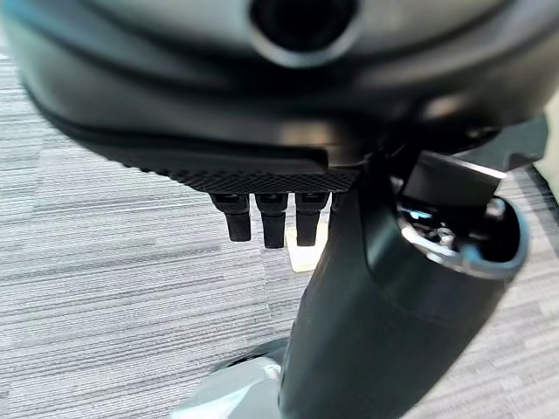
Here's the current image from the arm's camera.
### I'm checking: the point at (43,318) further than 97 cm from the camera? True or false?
false

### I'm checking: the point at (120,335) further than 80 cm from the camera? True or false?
false

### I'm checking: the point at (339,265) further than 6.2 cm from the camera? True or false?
true

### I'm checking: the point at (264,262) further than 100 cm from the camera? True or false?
false

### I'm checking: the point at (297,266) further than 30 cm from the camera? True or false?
true

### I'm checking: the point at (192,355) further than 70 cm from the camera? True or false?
false

